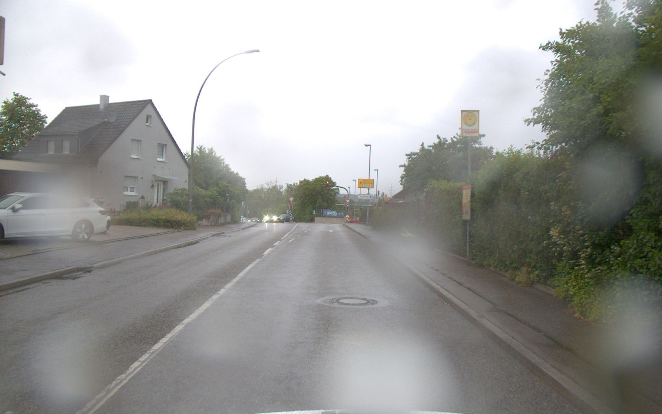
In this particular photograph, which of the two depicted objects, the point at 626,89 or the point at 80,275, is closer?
the point at 626,89

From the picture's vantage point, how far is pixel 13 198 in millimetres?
16675

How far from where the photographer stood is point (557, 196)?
8827 millimetres

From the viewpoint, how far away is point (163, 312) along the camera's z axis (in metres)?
7.86

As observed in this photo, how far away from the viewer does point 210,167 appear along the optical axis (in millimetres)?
74705

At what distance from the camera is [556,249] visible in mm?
8981

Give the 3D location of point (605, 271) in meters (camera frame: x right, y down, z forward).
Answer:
(3.61, 0.87, 7.46)

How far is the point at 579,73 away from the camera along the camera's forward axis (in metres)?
6.40

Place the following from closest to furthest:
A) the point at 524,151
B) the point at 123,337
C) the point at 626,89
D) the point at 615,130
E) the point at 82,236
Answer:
the point at 626,89, the point at 615,130, the point at 123,337, the point at 524,151, the point at 82,236

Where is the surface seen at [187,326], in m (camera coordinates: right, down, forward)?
(-1.89, 1.48, 7.03)

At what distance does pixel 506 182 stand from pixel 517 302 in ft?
10.6

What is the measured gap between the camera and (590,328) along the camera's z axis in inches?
259

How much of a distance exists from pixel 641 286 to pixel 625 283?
0.39 metres

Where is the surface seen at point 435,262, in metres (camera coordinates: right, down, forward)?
(2.57, 1.43, 14.36)

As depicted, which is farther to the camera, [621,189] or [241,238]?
[241,238]

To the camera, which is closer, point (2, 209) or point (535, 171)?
point (535, 171)

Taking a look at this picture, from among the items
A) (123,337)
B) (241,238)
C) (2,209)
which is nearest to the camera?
(123,337)

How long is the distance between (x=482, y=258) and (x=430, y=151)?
13236 mm

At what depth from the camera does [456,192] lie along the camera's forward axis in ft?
51.2

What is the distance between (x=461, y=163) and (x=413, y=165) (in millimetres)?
2306

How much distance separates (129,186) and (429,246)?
91.2 ft

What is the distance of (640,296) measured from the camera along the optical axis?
6354 millimetres

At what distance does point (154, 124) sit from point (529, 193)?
37522mm
